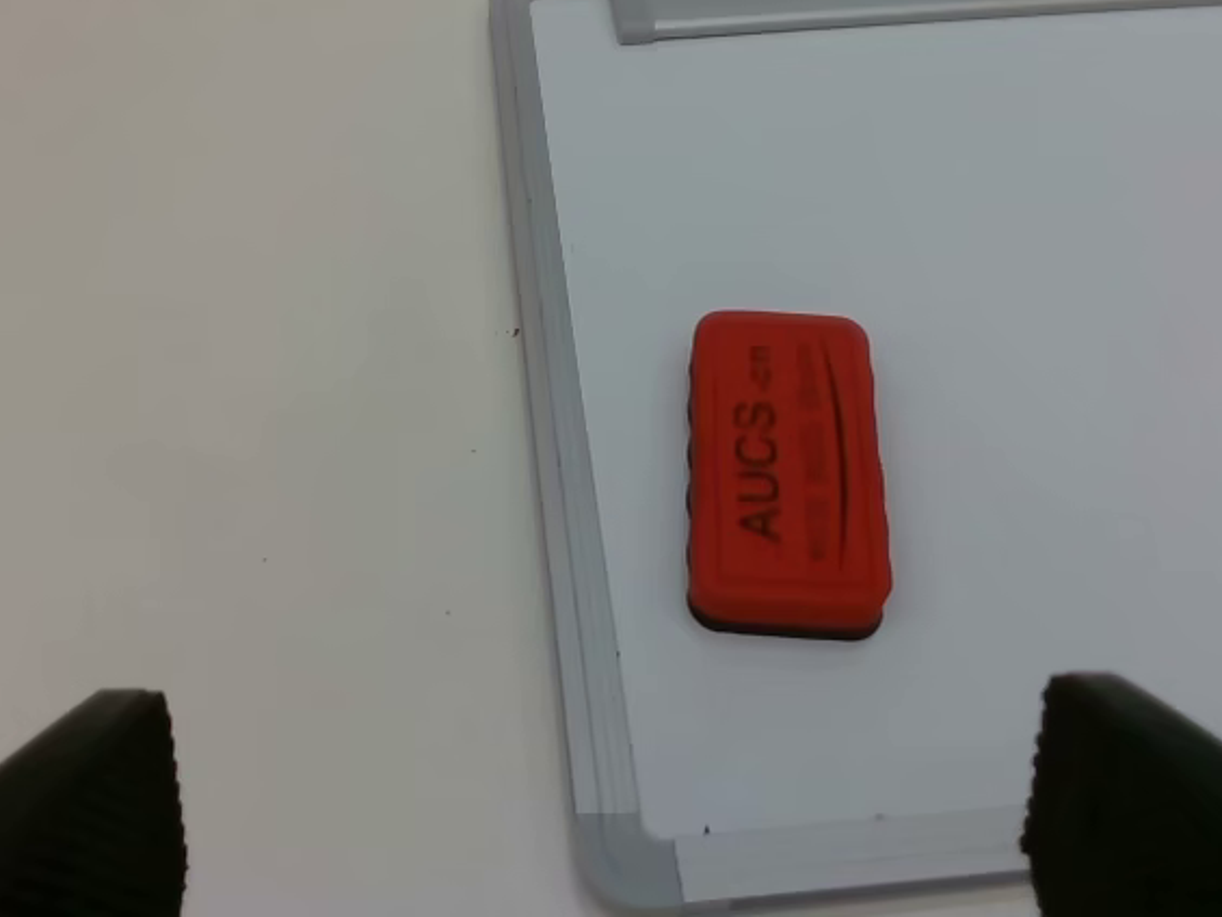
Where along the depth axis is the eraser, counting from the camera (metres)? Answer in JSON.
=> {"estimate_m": 0.320}
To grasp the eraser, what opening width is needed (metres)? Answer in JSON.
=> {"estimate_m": 0.047}
